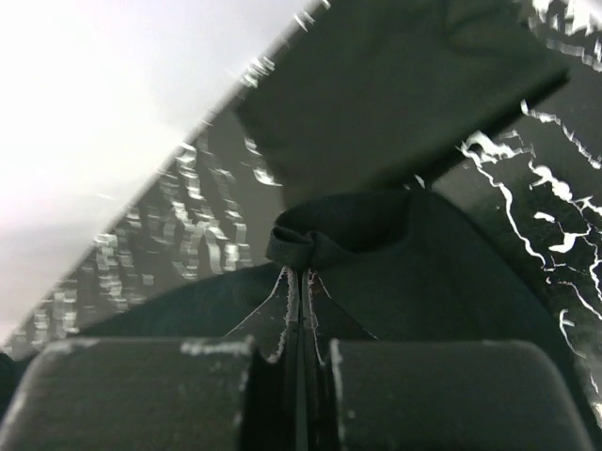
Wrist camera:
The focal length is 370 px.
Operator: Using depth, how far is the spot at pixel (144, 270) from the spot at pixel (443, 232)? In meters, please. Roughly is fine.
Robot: About 0.40 m
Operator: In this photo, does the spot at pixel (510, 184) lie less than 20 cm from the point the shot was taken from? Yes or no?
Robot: No
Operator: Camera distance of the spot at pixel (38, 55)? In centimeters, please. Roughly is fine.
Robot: About 34 cm
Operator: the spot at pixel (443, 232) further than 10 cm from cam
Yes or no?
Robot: Yes
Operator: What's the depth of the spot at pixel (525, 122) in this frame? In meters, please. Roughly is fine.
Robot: About 0.26 m
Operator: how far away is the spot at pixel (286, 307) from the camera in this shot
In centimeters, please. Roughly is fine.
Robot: About 10 cm
